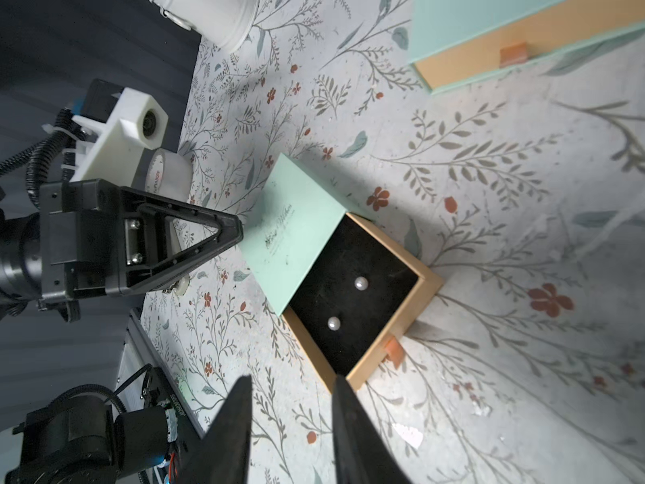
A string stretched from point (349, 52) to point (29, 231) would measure 272 mm.
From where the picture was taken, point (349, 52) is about 241 mm away.
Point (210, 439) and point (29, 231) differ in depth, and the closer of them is point (210, 439).
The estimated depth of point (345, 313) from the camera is 183 mm.
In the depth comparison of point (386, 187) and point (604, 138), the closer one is point (604, 138).
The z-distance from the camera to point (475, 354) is 153 mm.
